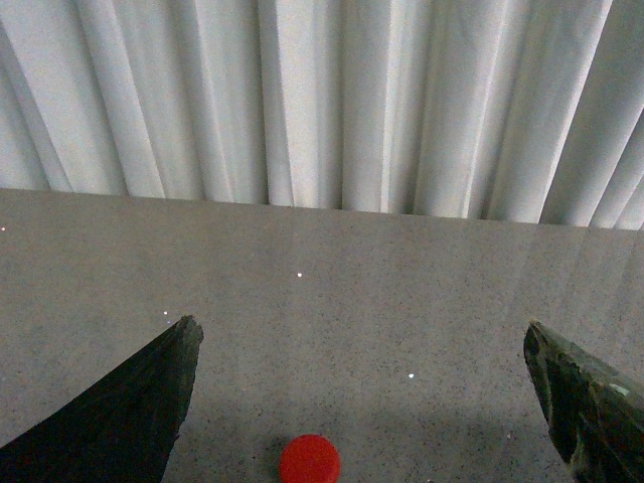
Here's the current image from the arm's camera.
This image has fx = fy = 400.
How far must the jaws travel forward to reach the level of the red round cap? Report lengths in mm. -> 75 mm
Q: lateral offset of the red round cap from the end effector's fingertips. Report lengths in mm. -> left 15 mm
